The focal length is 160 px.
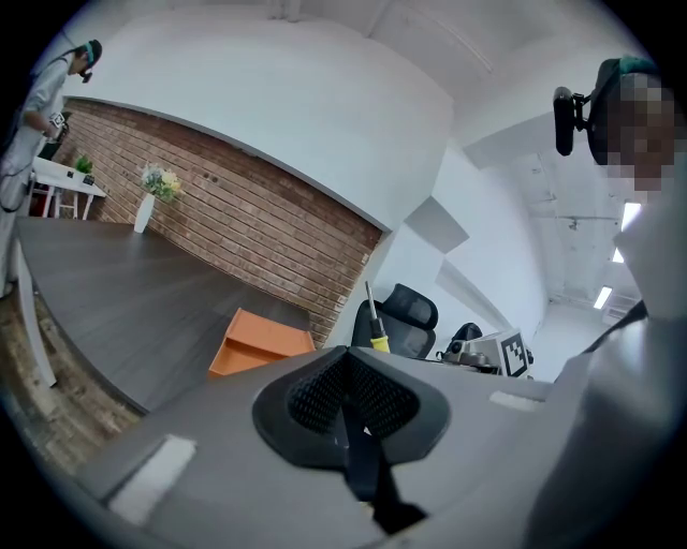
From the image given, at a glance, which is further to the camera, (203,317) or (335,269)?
(335,269)

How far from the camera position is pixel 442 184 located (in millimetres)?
726

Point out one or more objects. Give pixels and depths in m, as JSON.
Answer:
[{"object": "screwdriver", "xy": [376, 326], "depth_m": 0.178}, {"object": "box", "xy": [258, 341], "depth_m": 0.367}]

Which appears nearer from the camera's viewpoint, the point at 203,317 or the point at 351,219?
the point at 203,317

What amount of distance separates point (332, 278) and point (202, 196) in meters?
0.93

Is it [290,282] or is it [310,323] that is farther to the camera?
[310,323]

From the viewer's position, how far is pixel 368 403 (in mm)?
81

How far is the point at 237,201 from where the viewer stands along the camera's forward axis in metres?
0.77

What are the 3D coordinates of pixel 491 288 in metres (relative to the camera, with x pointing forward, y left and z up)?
(1.297, -1.478, -0.157)

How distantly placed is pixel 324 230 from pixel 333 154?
16.68 inches

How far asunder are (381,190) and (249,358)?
961mm

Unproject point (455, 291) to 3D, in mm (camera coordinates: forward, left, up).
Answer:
(1304, -1017, -162)

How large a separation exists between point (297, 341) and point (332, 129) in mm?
1046

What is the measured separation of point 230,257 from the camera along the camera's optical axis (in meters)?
0.81

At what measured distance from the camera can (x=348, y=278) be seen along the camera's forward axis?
1033mm

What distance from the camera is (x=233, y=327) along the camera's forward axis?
0.35 meters

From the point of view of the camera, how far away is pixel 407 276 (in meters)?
0.92

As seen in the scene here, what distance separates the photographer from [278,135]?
26.02 inches
